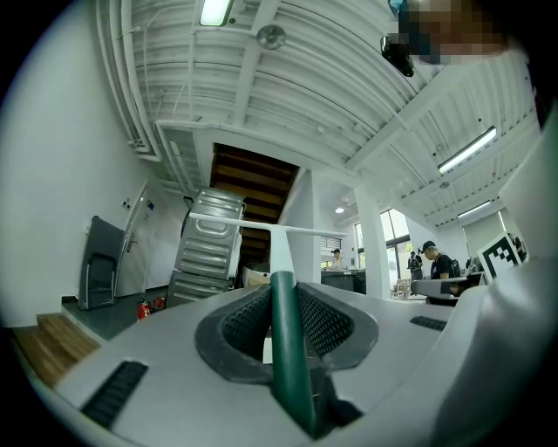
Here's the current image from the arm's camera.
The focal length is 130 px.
- How far does the surface at column 184, row 145 lie from the point of view of this shot?
(A) 161 cm (B) 77 cm
- A
- For my depth test, please say which of the surface at column 188, row 228 and the surface at column 245, row 137 is the farther object.
(A) the surface at column 188, row 228 (B) the surface at column 245, row 137
- B
- Am I right that the surface at column 322, row 152 is closer to the camera than the surface at column 200, row 121, or not?
(A) No (B) Yes
- A
